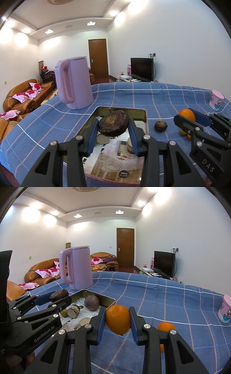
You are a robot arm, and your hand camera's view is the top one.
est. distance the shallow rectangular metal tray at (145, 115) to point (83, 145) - 7.6 in
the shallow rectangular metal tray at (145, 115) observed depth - 8.8 in
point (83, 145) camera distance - 2.7 in
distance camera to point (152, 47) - 56.6 in
